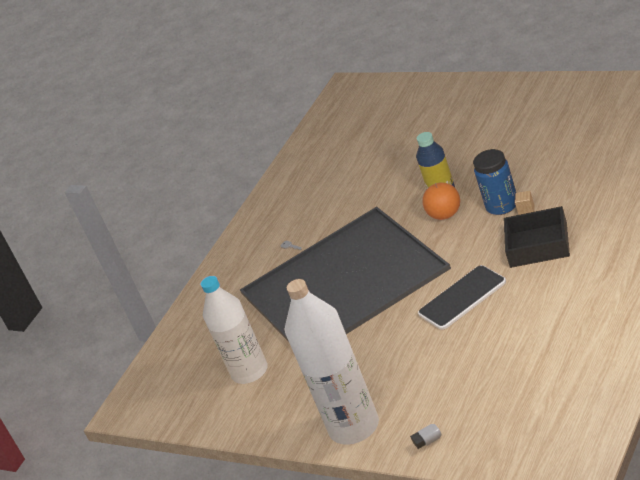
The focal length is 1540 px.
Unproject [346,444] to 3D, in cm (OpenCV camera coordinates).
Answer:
(4.3, 33.5, 251.7)

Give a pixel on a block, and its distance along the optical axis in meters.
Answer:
(524, 202), 2.816 meters

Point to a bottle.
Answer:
(432, 161)

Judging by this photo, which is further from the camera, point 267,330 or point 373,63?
point 373,63

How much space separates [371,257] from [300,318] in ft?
1.733

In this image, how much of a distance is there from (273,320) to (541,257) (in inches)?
19.65

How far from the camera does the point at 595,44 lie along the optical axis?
489.5 centimetres

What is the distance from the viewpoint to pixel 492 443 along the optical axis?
2.419m

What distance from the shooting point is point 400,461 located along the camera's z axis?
2450mm

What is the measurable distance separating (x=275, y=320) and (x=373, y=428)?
38.3cm

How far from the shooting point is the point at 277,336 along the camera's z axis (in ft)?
9.147

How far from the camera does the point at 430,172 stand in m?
2.929

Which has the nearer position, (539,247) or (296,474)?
(539,247)

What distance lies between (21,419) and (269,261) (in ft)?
5.199

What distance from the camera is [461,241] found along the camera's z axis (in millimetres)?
2840

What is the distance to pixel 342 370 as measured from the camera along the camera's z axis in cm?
242.7

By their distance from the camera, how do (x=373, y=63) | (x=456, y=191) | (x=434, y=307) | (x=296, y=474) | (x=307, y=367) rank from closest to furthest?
(x=307, y=367)
(x=434, y=307)
(x=456, y=191)
(x=296, y=474)
(x=373, y=63)

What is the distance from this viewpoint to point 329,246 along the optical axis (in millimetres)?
2947

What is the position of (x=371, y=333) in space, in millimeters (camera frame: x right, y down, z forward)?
(91, 165, 2715)
